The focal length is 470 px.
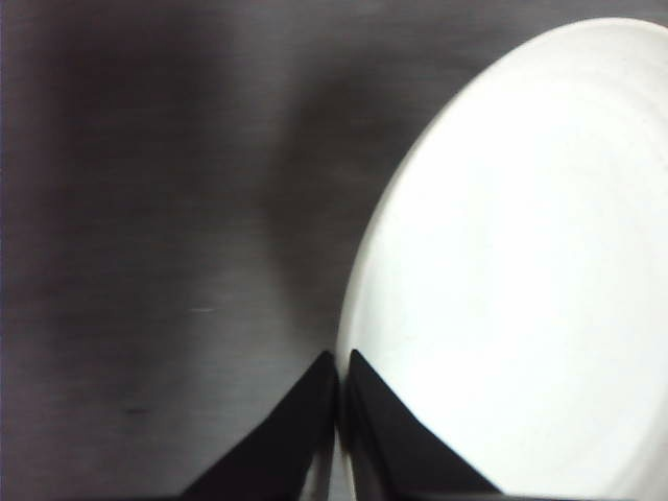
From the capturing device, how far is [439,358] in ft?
0.484

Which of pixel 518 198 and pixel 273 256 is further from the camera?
pixel 273 256

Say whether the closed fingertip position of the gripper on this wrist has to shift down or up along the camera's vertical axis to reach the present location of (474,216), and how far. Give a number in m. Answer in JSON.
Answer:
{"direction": "up", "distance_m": 0.040}

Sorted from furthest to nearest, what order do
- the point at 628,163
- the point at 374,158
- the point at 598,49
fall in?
the point at 374,158 → the point at 628,163 → the point at 598,49

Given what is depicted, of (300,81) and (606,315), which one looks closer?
(606,315)

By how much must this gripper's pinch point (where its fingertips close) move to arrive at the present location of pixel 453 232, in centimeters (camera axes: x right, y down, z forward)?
(3.3, -3.5, 2.2)

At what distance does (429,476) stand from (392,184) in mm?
64

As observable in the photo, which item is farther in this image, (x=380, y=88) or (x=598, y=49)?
(x=380, y=88)

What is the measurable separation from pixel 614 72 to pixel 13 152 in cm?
22.7

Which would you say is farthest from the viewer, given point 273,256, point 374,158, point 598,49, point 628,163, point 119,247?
point 374,158

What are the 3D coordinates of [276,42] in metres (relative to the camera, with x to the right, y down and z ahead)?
(-0.033, -0.104, 0.237)

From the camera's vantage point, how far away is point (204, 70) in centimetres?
22.3

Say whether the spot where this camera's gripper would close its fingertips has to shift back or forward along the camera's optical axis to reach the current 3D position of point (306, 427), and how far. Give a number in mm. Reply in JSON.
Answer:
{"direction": "back", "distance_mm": 38}

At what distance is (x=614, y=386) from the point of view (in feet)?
0.620

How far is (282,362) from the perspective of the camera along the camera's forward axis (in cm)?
22.4

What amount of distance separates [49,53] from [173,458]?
18.0 centimetres

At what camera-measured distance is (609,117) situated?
0.555ft

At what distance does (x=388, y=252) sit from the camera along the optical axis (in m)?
0.135

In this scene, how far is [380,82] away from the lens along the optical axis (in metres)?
0.257

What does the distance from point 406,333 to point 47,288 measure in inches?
5.85

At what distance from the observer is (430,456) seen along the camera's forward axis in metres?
0.076

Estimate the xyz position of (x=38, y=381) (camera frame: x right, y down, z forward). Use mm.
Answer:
(-121, 52, 189)

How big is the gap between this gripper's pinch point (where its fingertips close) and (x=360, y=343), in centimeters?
1.0

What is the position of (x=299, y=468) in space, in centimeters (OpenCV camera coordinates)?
(-0.7, 3.4, 7.4)

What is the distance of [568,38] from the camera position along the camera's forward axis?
14.0 cm

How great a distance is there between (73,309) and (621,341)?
221mm

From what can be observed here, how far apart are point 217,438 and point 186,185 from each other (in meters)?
0.115
